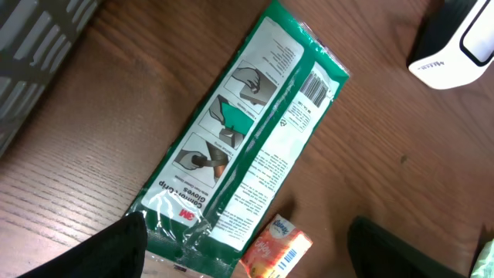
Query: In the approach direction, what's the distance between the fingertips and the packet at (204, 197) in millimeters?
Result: 141
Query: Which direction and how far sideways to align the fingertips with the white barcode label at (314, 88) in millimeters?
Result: right by 80
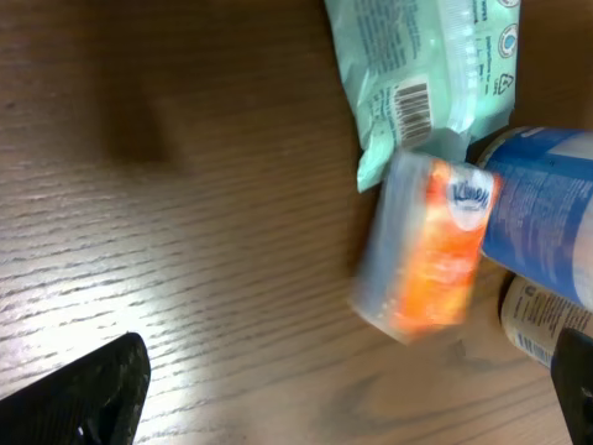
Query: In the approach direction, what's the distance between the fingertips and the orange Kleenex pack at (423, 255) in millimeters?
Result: 71
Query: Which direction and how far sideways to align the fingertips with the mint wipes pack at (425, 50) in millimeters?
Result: right by 31
